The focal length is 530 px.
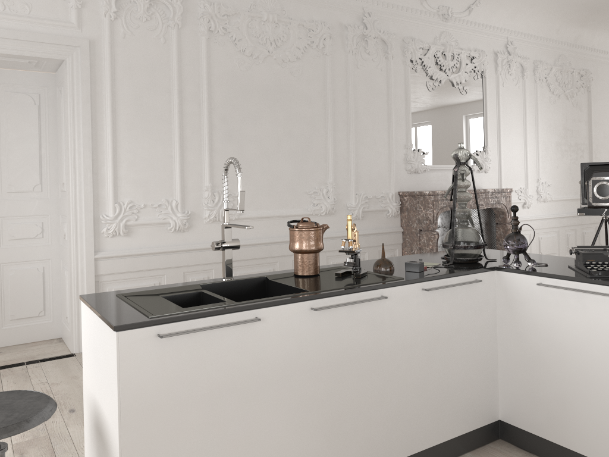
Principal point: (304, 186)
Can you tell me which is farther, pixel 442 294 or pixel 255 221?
pixel 255 221

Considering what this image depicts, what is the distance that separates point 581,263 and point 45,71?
14.8 ft

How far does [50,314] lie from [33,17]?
2.57m

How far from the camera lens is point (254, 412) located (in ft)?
6.38

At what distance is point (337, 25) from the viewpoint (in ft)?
19.1

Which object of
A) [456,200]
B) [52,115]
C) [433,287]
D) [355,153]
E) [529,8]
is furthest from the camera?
[529,8]

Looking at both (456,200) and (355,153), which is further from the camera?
(355,153)

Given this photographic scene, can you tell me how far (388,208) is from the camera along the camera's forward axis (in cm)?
614

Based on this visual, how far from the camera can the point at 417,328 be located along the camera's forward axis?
94.2 inches

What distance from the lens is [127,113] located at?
4.58 m

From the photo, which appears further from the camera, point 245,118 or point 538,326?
point 245,118

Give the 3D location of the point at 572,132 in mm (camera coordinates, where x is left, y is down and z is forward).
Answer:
(-4201, -837, 8243)

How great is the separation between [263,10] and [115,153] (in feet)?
6.83

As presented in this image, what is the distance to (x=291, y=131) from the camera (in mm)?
5481

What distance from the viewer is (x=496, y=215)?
22.1 ft

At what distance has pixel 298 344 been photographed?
80.8 inches

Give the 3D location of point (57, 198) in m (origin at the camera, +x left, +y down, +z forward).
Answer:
(2.25, 0.11, 4.79)

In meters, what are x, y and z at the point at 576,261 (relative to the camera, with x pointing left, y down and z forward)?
(-1.32, 0.36, 2.55)

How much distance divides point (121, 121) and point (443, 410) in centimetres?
346

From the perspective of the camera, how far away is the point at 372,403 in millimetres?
2244

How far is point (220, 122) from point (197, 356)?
11.4 feet

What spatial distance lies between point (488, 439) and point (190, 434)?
1622mm

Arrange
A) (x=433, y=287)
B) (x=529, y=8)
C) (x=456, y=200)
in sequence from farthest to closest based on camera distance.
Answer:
(x=529, y=8)
(x=456, y=200)
(x=433, y=287)
